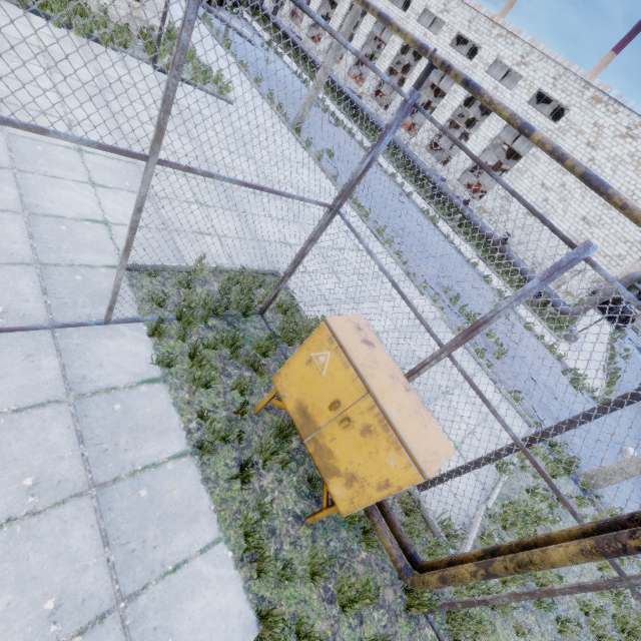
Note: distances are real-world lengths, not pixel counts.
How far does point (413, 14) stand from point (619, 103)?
19.3 m

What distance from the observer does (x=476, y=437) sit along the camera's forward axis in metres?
7.43

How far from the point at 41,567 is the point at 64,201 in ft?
16.2

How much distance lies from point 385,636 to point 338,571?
86 centimetres

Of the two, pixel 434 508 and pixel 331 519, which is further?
pixel 434 508

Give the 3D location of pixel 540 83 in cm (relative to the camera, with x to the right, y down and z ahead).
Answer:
(1591, -1714, 2319)

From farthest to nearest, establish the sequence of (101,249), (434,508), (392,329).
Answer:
(392,329) > (434,508) > (101,249)

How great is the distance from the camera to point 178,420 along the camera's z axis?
3.95 m

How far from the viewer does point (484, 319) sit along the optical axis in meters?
3.32

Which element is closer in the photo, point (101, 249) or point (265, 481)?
point (265, 481)

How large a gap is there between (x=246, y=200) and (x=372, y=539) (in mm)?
7761

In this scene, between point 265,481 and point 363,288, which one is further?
point 363,288

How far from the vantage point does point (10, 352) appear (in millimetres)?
3422

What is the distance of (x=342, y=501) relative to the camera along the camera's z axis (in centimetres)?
349

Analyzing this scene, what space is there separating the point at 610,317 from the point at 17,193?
190 ft

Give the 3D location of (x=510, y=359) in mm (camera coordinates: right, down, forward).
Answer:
(7157, 1454, 12086)

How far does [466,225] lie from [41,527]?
26855mm

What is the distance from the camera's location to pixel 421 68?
94.6ft

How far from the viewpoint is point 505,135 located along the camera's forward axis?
39719 millimetres

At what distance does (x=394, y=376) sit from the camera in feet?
11.2

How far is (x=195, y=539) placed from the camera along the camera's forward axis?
3.30 m

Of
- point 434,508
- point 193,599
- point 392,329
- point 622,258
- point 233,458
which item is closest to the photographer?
point 193,599

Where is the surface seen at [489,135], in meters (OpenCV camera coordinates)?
(13.52, -14.80, 25.67)
